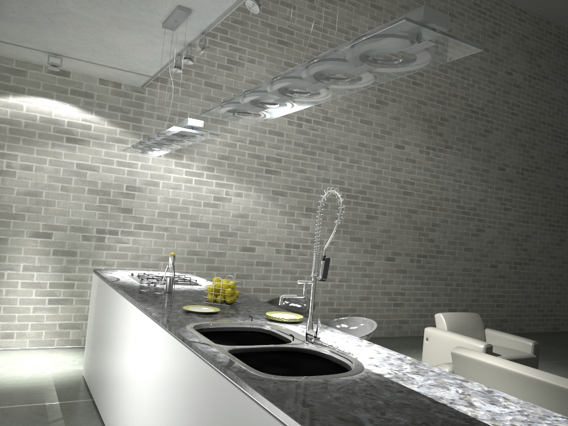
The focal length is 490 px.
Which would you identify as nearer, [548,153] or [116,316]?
[116,316]

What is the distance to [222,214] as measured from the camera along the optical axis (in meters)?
6.22

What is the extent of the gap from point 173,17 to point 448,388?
10.1ft

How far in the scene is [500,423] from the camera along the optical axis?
1476 millimetres

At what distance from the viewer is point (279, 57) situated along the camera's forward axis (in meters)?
6.59

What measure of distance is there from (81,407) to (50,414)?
0.23m

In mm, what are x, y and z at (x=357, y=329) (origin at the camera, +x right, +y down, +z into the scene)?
(520, 822, 3478)

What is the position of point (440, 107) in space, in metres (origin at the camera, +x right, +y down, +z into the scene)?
(2.57, -1.73, 8.07)

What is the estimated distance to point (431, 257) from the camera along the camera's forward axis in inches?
316

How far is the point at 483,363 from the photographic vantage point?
362cm

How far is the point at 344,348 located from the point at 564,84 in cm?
969

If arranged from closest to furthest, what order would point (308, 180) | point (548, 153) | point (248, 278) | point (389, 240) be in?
point (248, 278), point (308, 180), point (389, 240), point (548, 153)

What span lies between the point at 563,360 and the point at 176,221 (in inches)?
231

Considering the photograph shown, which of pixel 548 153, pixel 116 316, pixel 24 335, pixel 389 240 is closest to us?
pixel 116 316

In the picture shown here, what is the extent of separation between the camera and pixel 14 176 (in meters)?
5.09

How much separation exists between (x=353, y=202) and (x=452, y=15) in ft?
12.2

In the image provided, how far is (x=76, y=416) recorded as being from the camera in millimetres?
3603

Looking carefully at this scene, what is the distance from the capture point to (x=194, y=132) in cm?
299

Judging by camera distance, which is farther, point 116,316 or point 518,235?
point 518,235

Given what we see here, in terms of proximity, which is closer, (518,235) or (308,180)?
(308,180)

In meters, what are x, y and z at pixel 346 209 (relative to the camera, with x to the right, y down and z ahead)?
(0.92, -0.05, 7.18)

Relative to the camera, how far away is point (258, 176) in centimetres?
647

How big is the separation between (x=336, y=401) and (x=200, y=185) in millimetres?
4789
